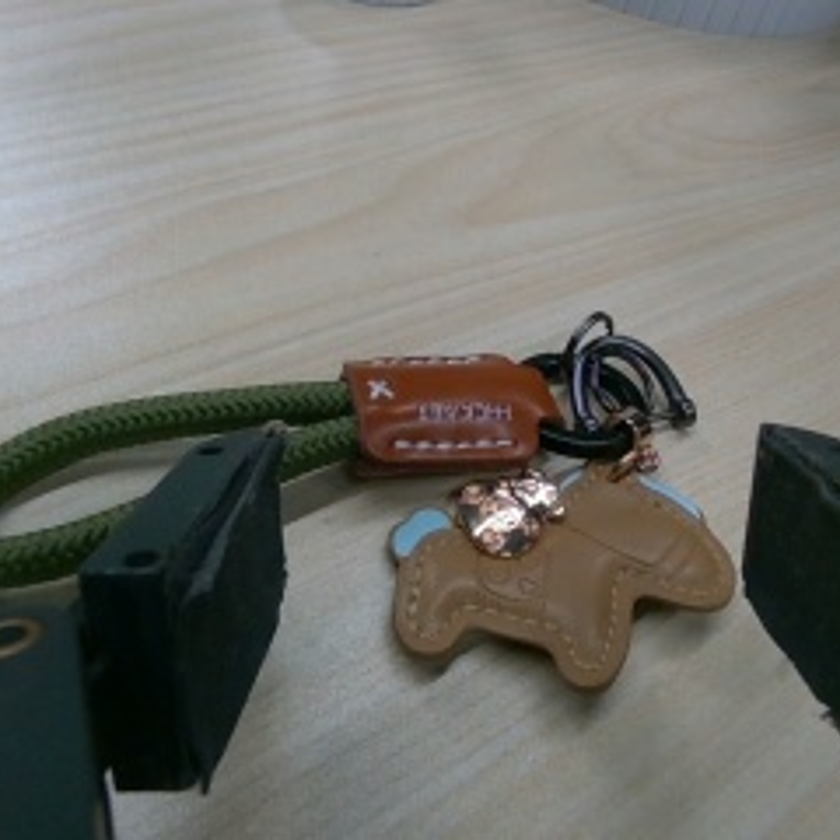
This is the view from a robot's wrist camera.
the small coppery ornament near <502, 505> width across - 0.7 inches
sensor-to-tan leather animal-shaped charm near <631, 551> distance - 5.0 inches
